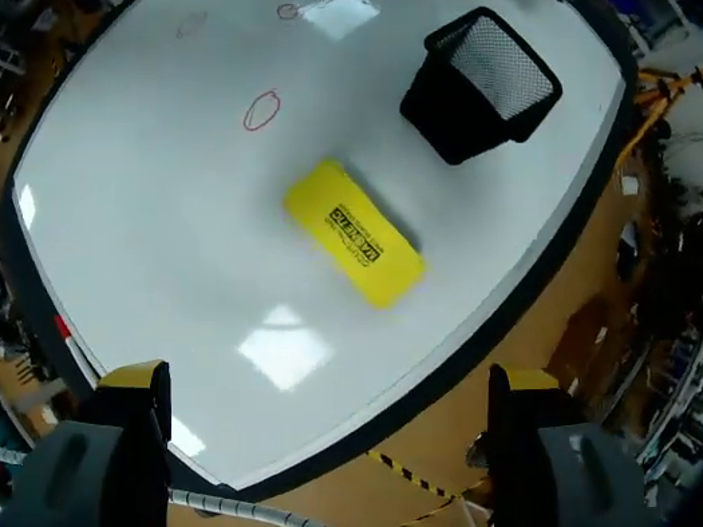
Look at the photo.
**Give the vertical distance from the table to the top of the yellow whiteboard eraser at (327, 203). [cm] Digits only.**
2.5

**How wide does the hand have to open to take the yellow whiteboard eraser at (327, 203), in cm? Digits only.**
4.6

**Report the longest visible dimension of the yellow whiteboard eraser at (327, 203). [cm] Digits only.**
11.0

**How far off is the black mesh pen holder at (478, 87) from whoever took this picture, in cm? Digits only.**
12.4

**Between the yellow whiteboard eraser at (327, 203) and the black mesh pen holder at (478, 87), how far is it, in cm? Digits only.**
12.8

